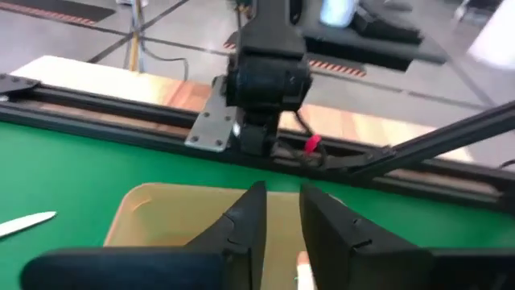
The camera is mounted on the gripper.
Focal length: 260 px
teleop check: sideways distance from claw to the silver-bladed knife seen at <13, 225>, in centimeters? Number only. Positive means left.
+23.5
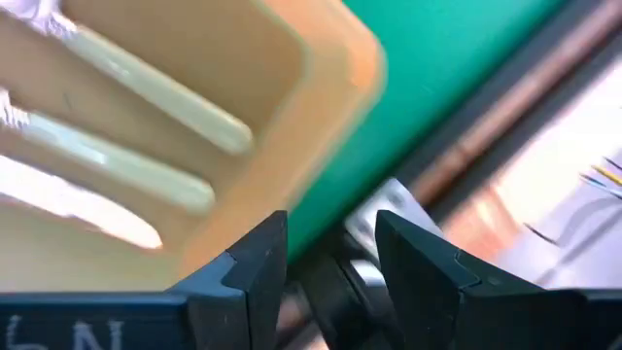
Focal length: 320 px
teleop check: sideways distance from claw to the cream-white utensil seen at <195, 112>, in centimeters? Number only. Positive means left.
+7.3
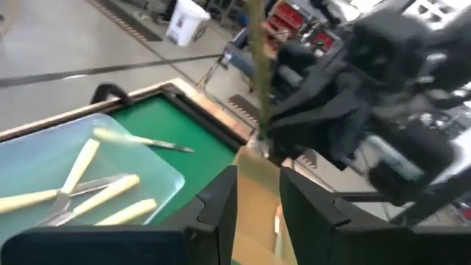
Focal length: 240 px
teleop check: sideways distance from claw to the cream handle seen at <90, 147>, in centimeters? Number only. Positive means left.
+25.4
